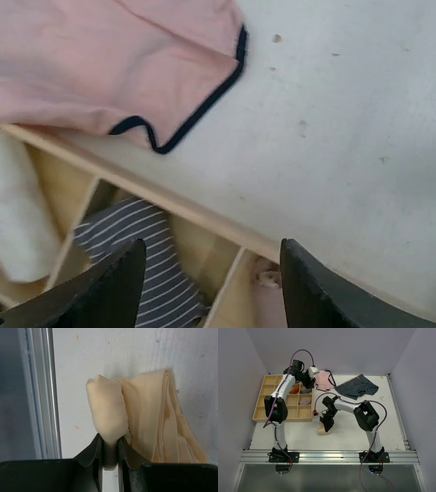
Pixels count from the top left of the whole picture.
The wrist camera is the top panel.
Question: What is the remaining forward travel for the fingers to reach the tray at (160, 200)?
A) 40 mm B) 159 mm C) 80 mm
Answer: C

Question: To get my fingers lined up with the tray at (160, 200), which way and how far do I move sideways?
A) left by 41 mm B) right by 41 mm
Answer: A

